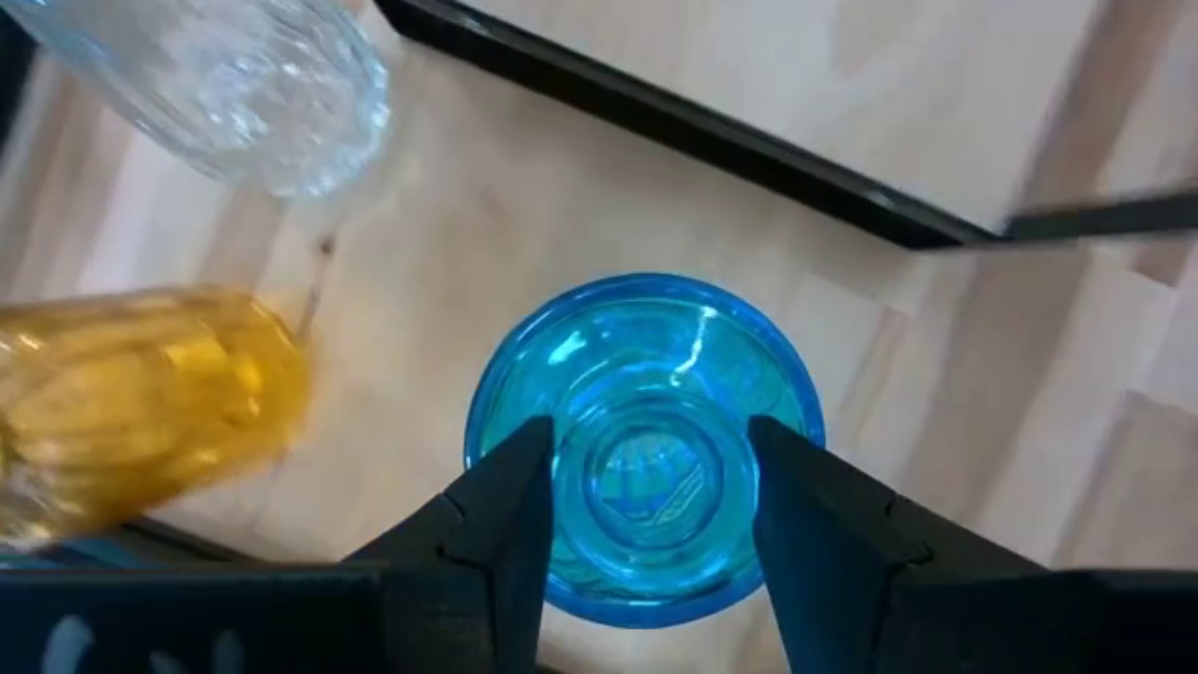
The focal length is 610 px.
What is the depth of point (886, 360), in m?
0.221
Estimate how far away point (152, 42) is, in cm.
13.6
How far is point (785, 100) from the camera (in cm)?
16.9
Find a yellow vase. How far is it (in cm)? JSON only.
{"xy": [156, 377], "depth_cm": 15.0}
